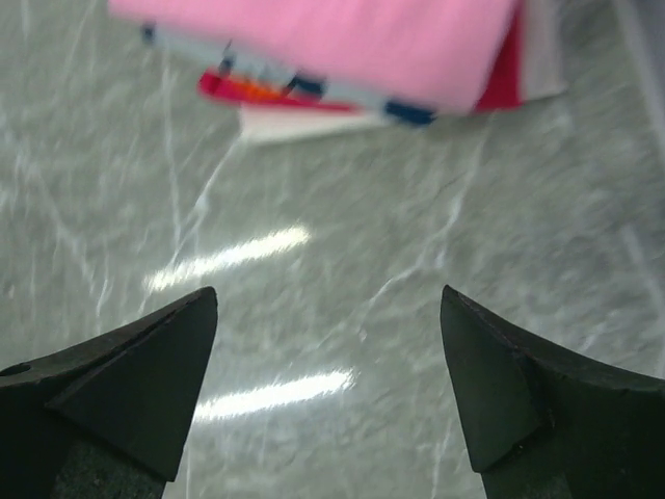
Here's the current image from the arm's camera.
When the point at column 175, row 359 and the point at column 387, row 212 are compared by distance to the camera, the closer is the point at column 175, row 359.
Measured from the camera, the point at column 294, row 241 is 357 mm away.
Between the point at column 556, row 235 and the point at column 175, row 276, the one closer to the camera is the point at column 556, row 235.
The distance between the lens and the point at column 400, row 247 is 341 mm.
